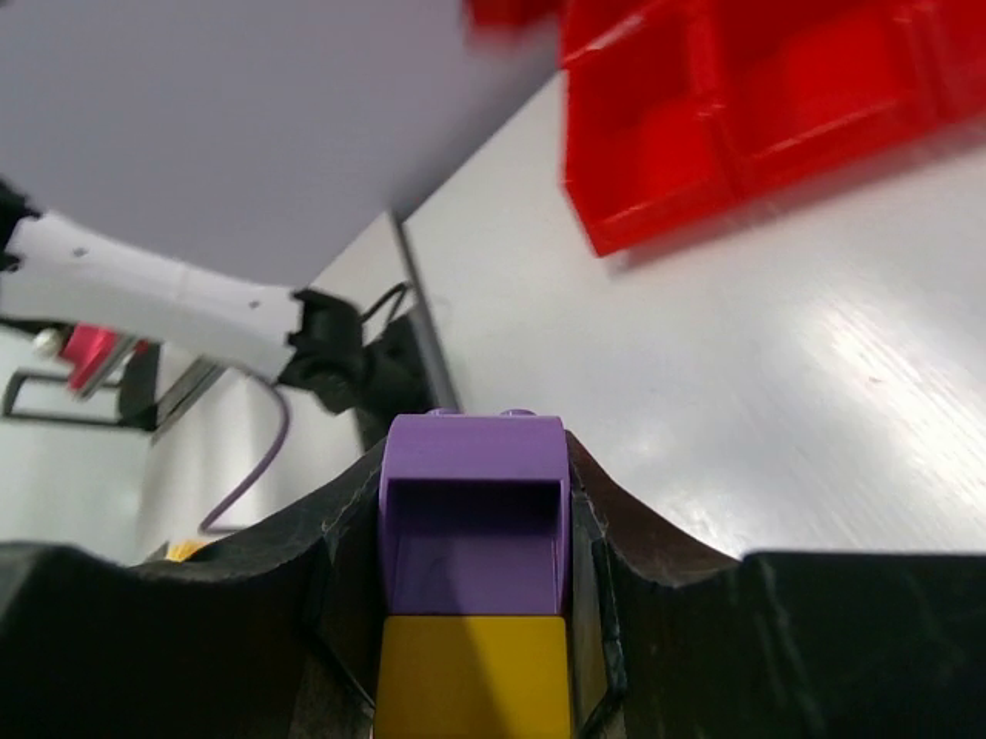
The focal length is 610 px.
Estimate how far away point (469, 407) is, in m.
0.56
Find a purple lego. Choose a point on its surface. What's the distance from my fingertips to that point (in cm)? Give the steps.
Where the fingertips would meet: at (483, 441), depth ~ 14.9 cm
Purple lego: at (473, 488), depth ~ 11.0 cm
Ahead = object depth - fingertip depth = 11.0 - 14.9 = -3.9 cm
Right of the fingertips ~ 0.0 cm
Down from the fingertips ~ 0.4 cm
Distance = sqrt(ahead**2 + right**2 + down**2) = sqrt((-3.9)**2 + 0.0**2 + 0.4**2) = 3.9 cm
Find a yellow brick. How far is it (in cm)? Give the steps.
Pixel: (459, 676)
Edges: (379, 677), (567, 677)
Apparent size = 567 - 379 = 188 px
Real size ~ 3.1 cm
Distance from the camera = focal length * real size / apparent size = 610 * 3.1 / 188 = 10.1 cm
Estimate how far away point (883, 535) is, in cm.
32.0
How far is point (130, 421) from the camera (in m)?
1.64
